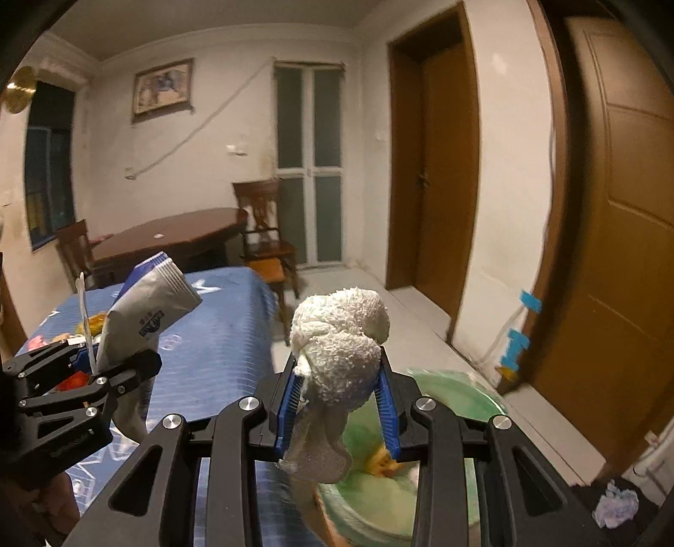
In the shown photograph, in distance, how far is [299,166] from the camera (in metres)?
2.411

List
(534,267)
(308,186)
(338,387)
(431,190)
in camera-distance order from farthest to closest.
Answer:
(308,186) → (431,190) → (534,267) → (338,387)

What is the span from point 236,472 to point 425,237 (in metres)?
2.266

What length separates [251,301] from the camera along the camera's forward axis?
0.621m

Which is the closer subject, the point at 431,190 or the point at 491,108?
the point at 491,108

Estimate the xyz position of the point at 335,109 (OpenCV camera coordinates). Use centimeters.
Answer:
(-1.7, -167.0, 227.1)

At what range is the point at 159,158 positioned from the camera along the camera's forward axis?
1.837 meters

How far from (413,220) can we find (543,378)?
1.631 m

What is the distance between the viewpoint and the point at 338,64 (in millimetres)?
2048

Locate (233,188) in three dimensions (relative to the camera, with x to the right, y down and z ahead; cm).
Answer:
(-94.6, -79.0, 216.7)

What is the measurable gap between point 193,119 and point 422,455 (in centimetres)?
267.0

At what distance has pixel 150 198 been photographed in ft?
6.341

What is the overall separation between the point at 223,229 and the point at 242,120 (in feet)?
4.433

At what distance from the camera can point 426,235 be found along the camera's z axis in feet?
6.968

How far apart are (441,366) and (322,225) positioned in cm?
183.7

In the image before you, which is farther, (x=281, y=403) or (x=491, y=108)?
(x=491, y=108)

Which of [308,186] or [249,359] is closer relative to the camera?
[249,359]

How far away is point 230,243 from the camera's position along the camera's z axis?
2.315 metres

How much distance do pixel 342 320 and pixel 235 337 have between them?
0.418 meters

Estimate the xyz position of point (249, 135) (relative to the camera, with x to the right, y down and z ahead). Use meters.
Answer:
(-0.809, -1.290, 2.081)

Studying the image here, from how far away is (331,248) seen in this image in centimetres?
283.6

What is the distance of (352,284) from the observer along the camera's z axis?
2.532m

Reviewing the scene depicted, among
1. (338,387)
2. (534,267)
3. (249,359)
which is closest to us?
(338,387)
